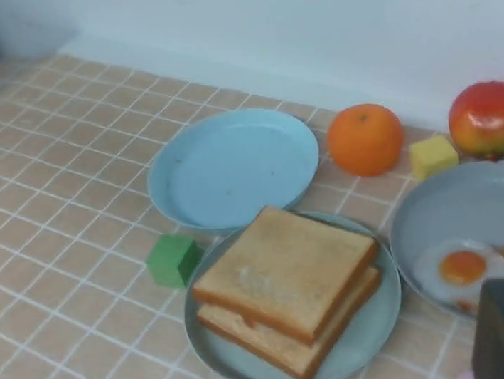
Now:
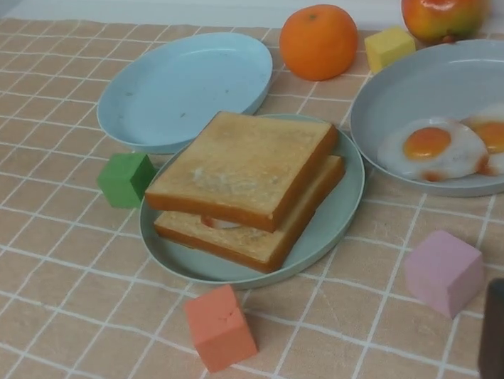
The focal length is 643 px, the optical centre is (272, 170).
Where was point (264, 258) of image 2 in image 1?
[300, 370]
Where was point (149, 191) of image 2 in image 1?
[196, 286]
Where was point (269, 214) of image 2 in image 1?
[310, 333]
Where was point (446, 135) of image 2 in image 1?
[481, 261]
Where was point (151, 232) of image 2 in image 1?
[192, 320]
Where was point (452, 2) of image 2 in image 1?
[499, 124]
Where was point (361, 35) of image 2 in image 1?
[406, 133]
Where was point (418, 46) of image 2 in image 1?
[461, 159]
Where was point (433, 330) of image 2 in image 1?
out of view
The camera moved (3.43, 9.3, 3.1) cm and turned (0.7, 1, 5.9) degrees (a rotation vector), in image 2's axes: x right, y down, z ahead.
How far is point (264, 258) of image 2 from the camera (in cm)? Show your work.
Match in image 1: (300, 370)
Lens distortion: small
Corrected for the turn = (300, 370) rotated by (-0.7, -1, -5.9) degrees = (310, 375)
Parallax in y = 375 − 258 = 117 px
Pixels from centre = 375 − 170 = 205 px
Depth = (focal length × move down − pixels from centre × move ahead) / parallax = (643 × 9.3 − 205 × 3.1) / 117 = (5979.9 − 635.5) / 117 = 5344.4 / 117 = 45.7 cm
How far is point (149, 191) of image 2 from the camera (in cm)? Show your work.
Match in image 1: (196, 286)
Lens distortion: small
Corrected for the turn = (196, 286) rotated by (-0.7, -1, -5.9) degrees = (197, 302)
Parallax in y = 302 − 191 = 111 px
Pixels from centre = 302 − 170 = 132 px
Depth = (focal length × move down − pixels from centre × move ahead) / parallax = (643 × 9.3 − 132 × 3.1) / 111 = (5979.9 − 409.2) / 111 = 5570.7 / 111 = 50.2 cm
